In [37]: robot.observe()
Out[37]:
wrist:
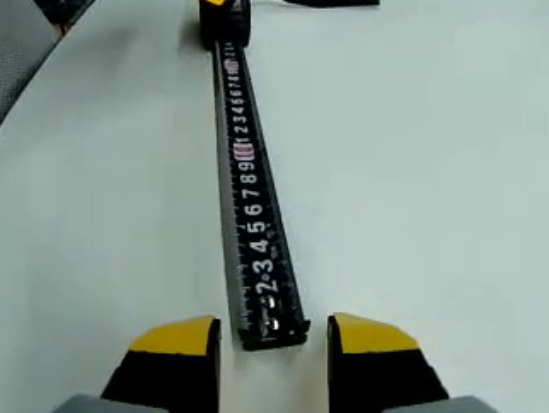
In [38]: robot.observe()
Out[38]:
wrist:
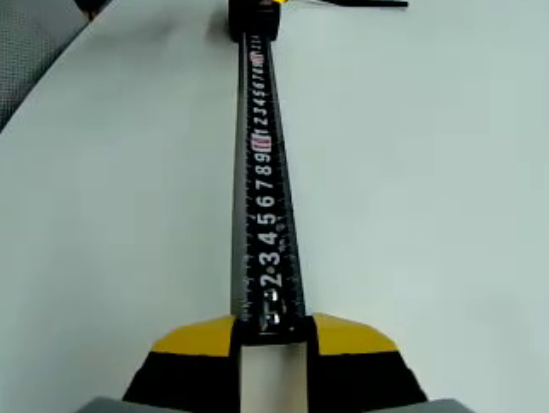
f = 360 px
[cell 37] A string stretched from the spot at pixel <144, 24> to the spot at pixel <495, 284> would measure 398 mm.
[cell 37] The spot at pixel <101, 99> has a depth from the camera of 250 mm.
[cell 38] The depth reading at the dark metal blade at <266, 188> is 168 mm.
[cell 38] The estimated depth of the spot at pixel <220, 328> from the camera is 100 mm.
